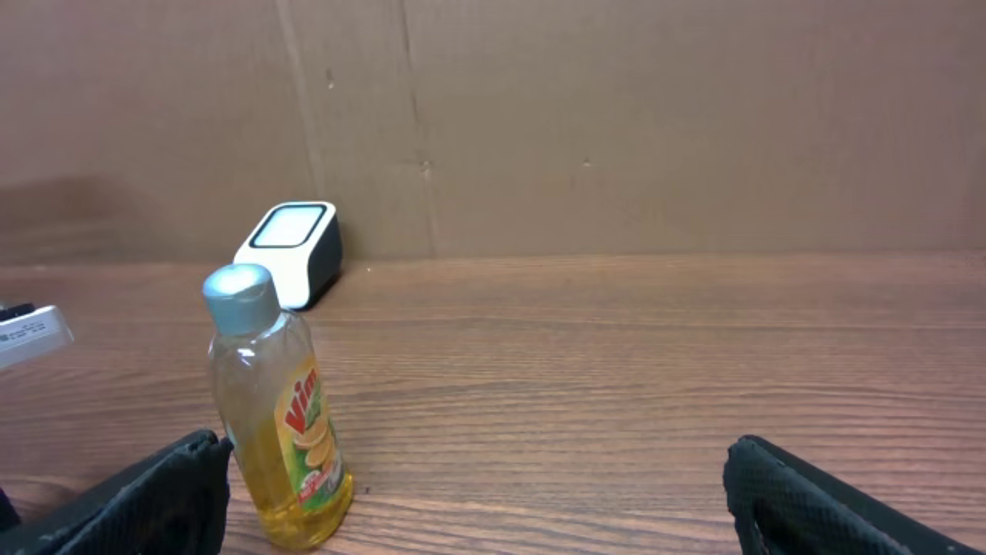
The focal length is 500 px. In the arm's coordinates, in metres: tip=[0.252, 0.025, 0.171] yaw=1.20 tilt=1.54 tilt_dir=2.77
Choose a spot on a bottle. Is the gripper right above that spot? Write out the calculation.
Bottle: at (268, 386)
Going straight down, the gripper lands: below the picture
Offset right in the picture ≈ -0.115 m
Offset up in the picture ≈ 0.128 m
Picture right, in the arm's axes = (cos(yaw), sin(yaw)) = (cos(1.20), sin(1.20)) = (0.362, 0.932)
Picture up, in the arm's axes = (-sin(yaw), cos(yaw)) = (-0.932, 0.362)
Move = offset right × picture right + offset up × picture up = -0.115 × (0.362, 0.932) + 0.128 × (-0.932, 0.362) = (-0.161, -0.061) m
Goal = tip + move = (0.252, 0.025) + (-0.161, -0.061) = (0.091, -0.036) m
Length of the move = √((-0.161)² + (-0.061)²) = 0.172 m
Lined up (within 0.02 m)? 0.172 ≥ 0.02, so no
